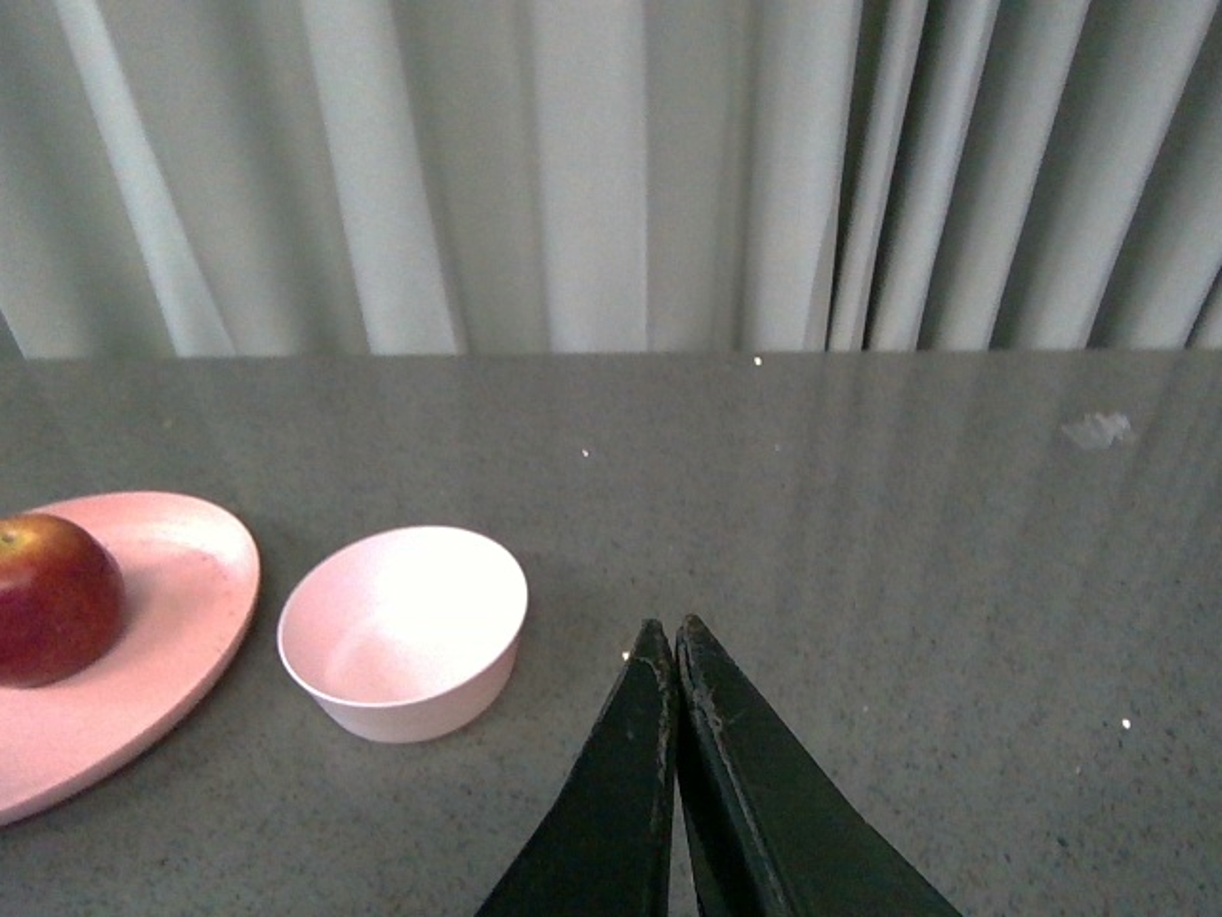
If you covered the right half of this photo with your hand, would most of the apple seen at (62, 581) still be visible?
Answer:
yes
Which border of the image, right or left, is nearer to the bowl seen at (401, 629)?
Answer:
left
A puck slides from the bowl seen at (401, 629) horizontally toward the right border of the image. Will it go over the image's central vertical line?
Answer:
yes
